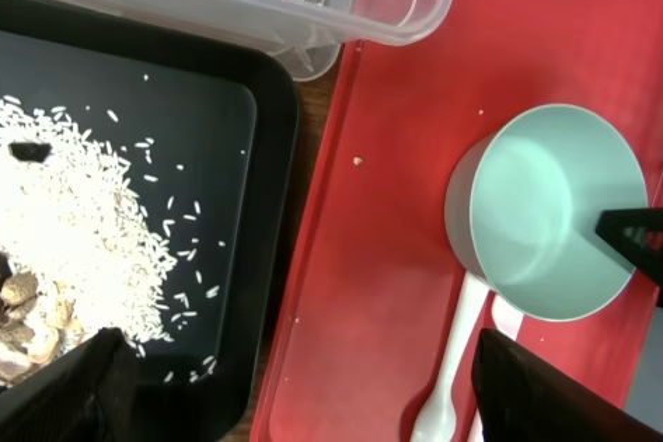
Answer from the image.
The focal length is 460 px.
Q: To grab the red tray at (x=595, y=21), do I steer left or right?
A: right
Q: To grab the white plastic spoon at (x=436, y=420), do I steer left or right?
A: right
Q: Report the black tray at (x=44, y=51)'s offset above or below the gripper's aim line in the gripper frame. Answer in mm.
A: 40 up
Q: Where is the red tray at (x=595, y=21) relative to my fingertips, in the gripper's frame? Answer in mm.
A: 196 to the right, 41 up, 253 forward
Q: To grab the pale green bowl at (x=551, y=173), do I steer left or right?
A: right
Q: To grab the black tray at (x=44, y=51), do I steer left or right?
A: left
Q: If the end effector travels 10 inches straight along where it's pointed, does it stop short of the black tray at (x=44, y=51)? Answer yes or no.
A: no
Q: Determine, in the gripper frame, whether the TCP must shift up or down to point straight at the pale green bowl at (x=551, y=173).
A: down
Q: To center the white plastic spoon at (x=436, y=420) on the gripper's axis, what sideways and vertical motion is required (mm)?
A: 88 to the right, 196 down
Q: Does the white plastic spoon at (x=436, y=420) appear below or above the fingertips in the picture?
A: below
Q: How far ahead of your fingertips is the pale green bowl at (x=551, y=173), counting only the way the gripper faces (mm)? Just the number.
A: 200
